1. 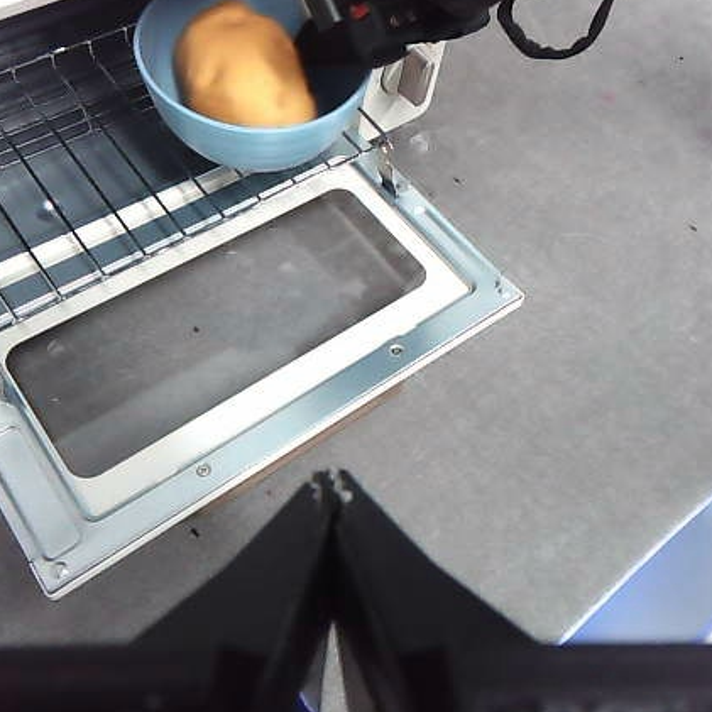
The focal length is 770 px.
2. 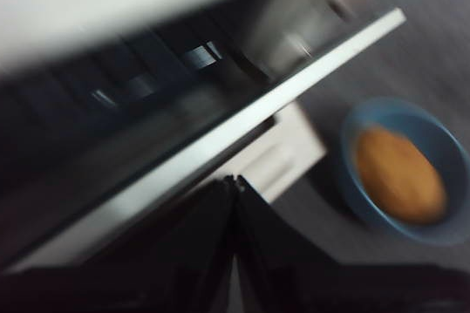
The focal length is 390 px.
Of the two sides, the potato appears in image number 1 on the left.
